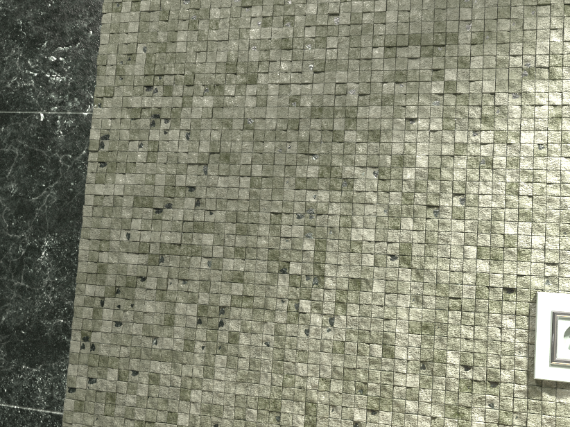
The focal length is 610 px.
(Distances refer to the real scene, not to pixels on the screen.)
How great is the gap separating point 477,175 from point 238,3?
0.53 metres

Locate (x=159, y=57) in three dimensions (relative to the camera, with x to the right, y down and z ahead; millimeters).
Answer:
(-229, -288, 1145)

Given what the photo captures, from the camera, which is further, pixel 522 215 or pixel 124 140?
pixel 124 140

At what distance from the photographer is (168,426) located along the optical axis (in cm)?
108

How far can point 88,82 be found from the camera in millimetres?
1196

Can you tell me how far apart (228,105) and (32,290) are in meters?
0.51

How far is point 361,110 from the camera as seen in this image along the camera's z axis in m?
1.00

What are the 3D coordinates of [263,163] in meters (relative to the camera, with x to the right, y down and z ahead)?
(-0.04, -0.09, 1.06)

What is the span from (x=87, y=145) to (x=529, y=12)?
0.82 metres

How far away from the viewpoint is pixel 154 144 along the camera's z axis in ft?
3.72

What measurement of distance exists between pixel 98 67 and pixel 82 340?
0.51m

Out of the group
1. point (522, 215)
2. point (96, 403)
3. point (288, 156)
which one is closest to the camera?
point (522, 215)

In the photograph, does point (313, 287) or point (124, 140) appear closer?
point (313, 287)

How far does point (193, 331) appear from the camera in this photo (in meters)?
1.08

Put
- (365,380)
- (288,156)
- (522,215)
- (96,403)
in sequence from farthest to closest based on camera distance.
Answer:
(96,403) > (288,156) > (365,380) > (522,215)

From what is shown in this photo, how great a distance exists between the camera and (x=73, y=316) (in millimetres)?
1164

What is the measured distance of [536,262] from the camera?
89 centimetres

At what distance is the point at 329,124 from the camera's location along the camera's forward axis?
102cm

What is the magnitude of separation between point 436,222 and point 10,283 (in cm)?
81

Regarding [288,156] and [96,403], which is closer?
[288,156]

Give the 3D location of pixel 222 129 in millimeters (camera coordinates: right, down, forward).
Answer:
(-108, -149, 1089)

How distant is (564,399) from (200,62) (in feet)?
2.71

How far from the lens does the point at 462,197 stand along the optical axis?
0.94 m
